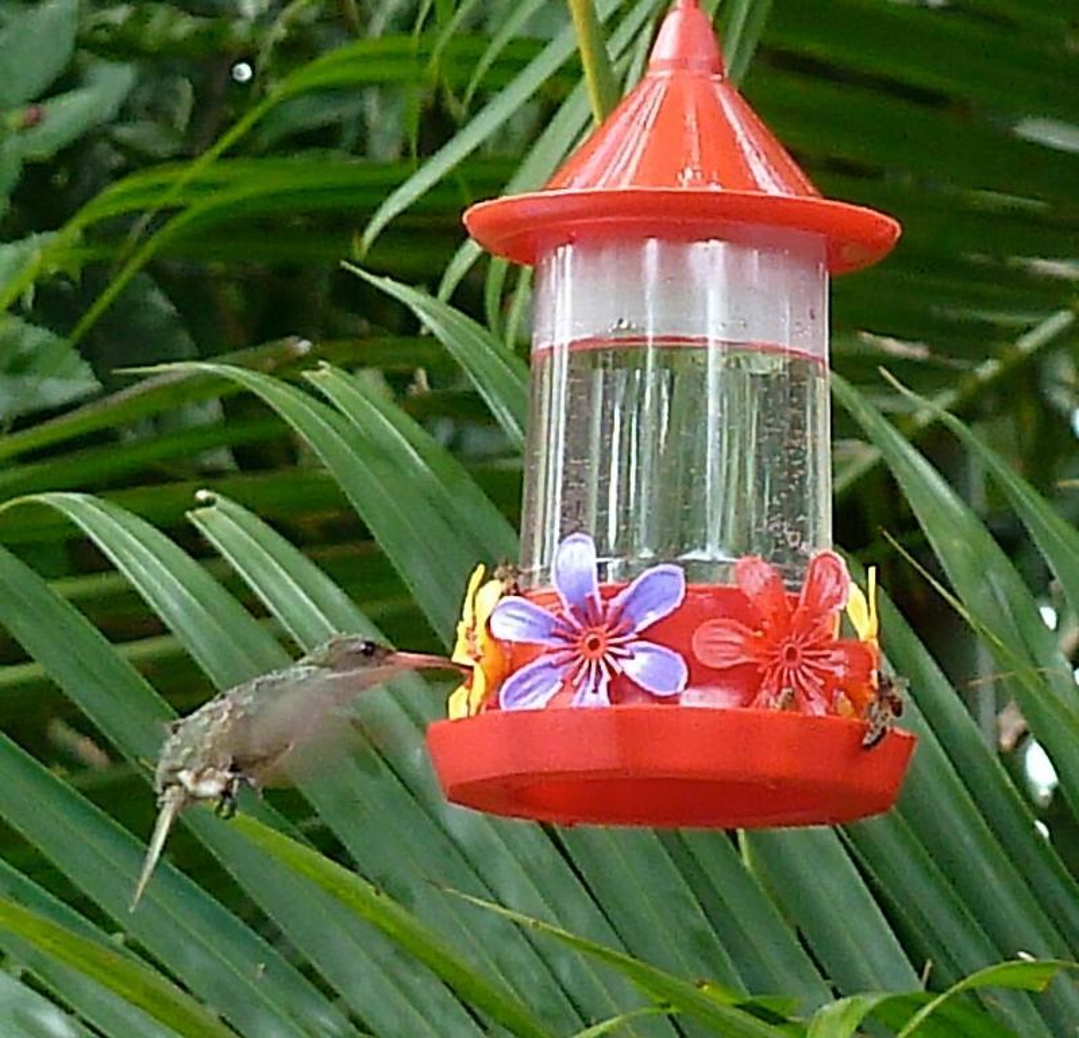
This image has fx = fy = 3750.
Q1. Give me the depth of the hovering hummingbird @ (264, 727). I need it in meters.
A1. 1.086 meters

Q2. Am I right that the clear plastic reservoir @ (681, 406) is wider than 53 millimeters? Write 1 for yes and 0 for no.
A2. 1

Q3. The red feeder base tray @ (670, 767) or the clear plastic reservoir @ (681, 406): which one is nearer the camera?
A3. the red feeder base tray

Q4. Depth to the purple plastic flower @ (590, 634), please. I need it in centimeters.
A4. 95.9 centimeters

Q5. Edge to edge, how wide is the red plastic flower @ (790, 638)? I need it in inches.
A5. 1.7 inches

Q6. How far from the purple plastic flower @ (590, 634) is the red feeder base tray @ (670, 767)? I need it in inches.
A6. 2.2 inches

